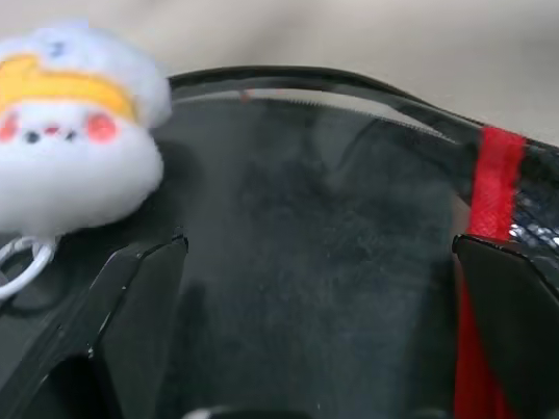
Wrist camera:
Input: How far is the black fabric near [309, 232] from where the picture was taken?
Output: ~11.6 cm
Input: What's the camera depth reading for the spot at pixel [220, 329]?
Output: ~10.4 cm
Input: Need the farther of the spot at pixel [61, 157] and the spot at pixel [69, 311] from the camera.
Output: the spot at pixel [61, 157]
